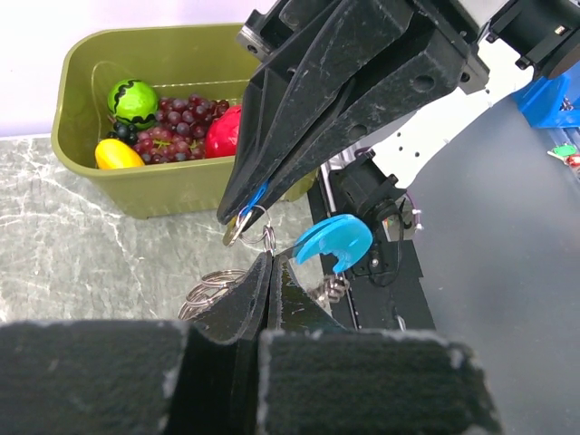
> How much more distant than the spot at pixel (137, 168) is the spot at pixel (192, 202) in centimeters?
About 11.1 cm
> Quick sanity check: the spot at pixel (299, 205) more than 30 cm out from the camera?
Yes
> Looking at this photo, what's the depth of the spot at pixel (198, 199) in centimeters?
About 54.0 cm
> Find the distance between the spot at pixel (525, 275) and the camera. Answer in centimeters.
About 58.3 cm
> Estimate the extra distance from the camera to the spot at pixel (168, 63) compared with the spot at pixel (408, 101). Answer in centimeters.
About 47.1 cm
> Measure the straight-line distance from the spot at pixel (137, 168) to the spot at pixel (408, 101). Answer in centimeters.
About 37.7 cm
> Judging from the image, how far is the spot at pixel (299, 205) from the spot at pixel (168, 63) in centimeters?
About 33.2 cm
